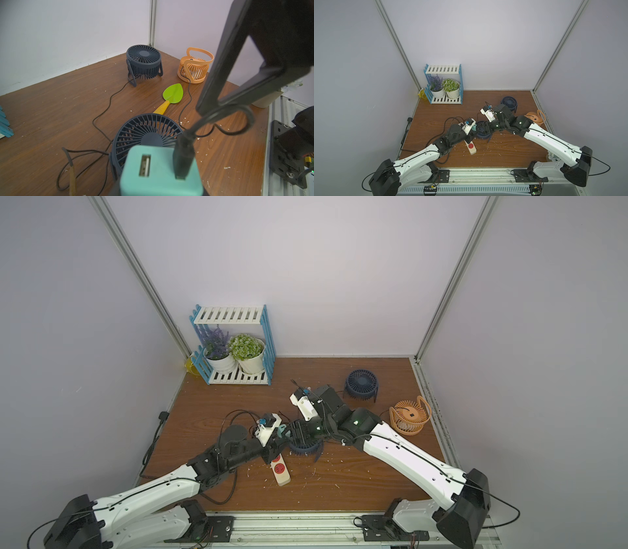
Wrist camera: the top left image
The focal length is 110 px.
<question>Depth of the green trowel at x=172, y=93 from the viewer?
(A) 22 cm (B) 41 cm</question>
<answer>(B)</answer>
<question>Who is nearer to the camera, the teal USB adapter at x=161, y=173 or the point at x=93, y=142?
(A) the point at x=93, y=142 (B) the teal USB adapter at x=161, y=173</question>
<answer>(B)</answer>
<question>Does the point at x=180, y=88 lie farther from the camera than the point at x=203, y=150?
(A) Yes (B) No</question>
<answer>(A)</answer>
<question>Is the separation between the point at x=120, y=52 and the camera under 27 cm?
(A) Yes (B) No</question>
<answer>(B)</answer>
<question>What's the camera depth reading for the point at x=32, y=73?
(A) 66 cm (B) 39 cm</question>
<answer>(B)</answer>
